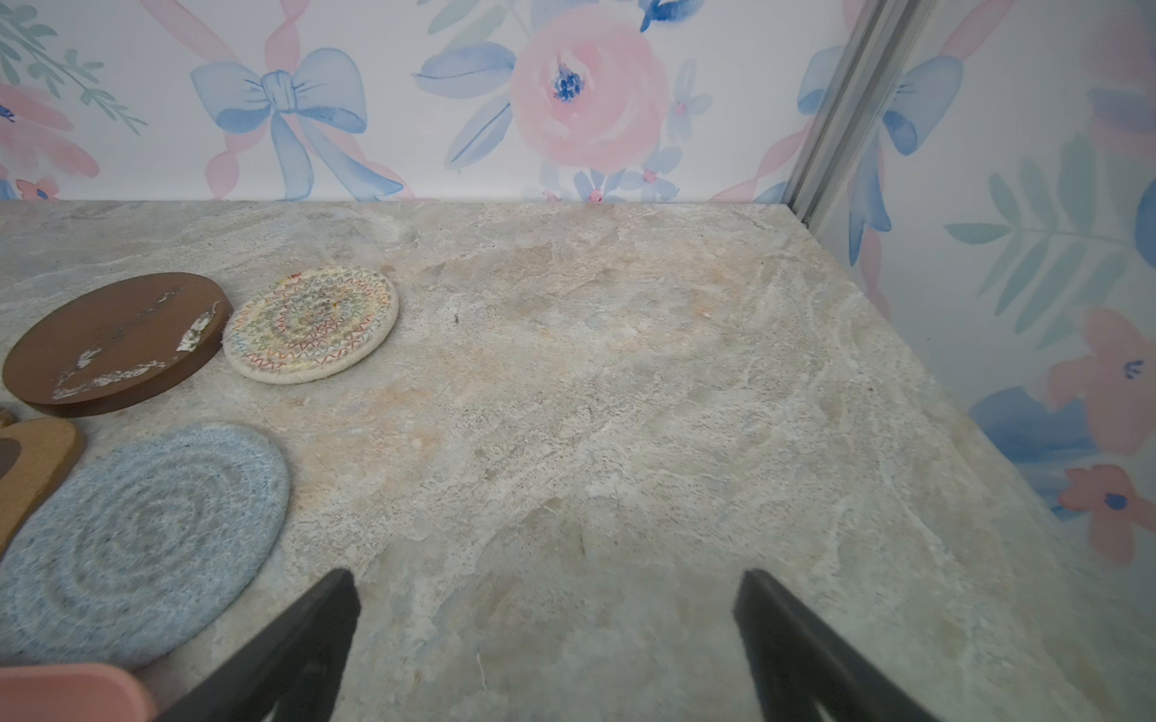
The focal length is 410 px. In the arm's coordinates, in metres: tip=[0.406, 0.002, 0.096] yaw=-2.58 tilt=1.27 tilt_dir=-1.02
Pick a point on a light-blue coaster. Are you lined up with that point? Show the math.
Light-blue coaster: at (146, 545)
Where the gripper would land if lowered straight down: (547, 674)
Error right in the picture ≈ -0.177 m
Error up in the picture ≈ 0.040 m
Picture right, in the arm's axes = (cos(yaw), sin(yaw)) = (cos(-2.58), sin(-2.58)) = (-0.846, -0.533)
Picture up, in the arm's axes = (-sin(yaw), cos(yaw)) = (0.533, -0.846)
Move = error right · picture right + error up · picture up = -0.177 · (-0.846, -0.533) + 0.040 · (0.533, -0.846) = (0.171, 0.061) m
New position = tip + move = (0.406, 0.002) + (0.171, 0.061) = (0.577, 0.063) m
Distance to move = √(0.171² + 0.061²) = 0.182 m
Lined up (within 0.02 m)? 0.182 ≥ 0.02, so no
